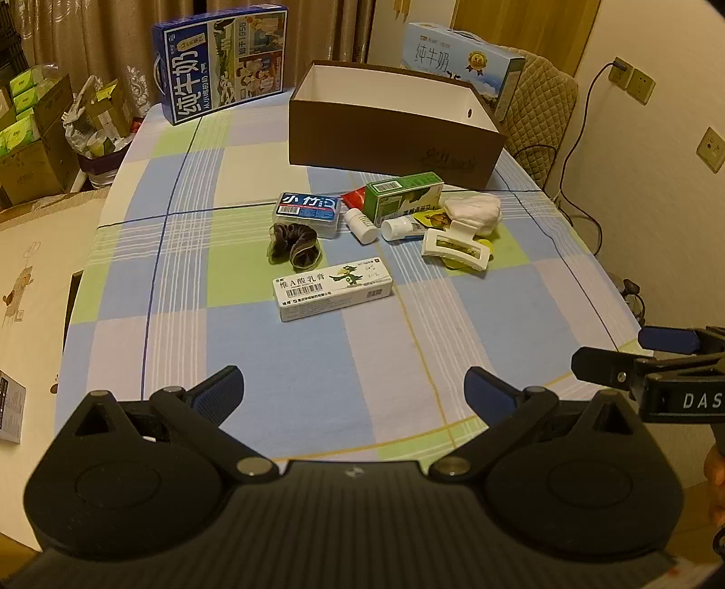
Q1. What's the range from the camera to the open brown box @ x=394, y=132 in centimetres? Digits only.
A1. 46.7

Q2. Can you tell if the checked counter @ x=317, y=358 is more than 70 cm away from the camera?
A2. nope

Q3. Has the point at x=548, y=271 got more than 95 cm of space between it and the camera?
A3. nope

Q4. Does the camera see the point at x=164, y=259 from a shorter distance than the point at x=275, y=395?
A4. nope

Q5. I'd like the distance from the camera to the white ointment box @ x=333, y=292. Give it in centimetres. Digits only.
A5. 34.8

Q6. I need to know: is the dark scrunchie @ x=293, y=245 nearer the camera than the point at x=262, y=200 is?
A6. yep

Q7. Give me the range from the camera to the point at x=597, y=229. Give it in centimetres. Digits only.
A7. 87.5

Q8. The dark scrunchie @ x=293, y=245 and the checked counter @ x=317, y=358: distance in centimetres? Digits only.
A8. 14.5

